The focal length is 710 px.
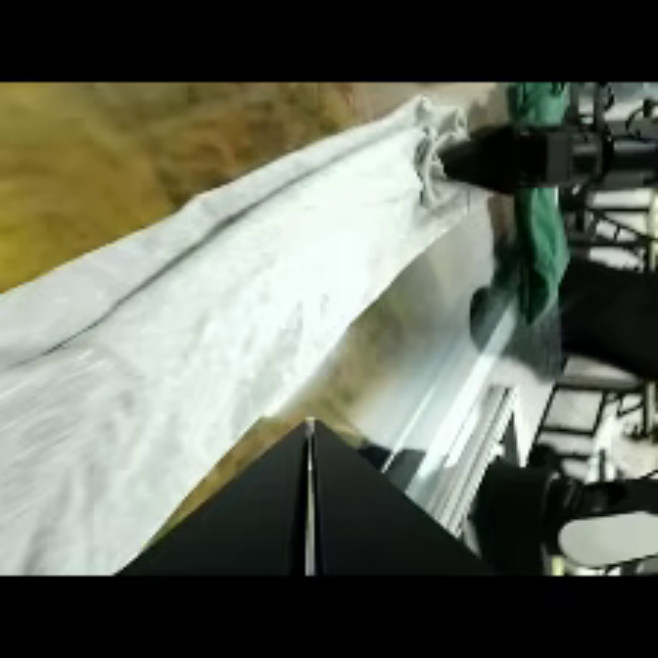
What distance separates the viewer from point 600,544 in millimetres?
692

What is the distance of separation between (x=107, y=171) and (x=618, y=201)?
102.42 inches

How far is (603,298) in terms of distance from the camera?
1.83 metres

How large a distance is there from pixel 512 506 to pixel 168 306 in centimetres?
54.9

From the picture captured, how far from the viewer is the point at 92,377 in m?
0.27

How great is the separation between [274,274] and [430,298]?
314mm

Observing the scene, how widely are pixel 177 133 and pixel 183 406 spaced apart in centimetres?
13.3

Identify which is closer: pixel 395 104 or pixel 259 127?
pixel 259 127

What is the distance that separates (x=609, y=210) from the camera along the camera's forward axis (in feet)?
8.44

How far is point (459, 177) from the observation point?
591 mm

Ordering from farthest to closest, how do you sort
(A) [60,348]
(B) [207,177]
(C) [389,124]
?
(C) [389,124] → (B) [207,177] → (A) [60,348]

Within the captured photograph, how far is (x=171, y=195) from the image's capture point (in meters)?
0.34

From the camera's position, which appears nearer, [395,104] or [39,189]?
[39,189]

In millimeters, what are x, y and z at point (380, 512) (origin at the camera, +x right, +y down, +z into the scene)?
(13, 31, 127)

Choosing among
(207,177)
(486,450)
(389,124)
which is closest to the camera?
(207,177)

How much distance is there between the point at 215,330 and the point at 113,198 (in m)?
0.07

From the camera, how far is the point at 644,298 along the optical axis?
1.79 meters

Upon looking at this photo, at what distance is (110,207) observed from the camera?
30.9 cm

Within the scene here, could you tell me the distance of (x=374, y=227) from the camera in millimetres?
495

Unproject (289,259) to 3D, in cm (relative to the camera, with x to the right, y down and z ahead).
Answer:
(-1.0, -4.4, 39.2)

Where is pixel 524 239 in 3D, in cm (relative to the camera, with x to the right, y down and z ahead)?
(27.8, -12.9, 90.3)

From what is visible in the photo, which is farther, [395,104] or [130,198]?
[395,104]
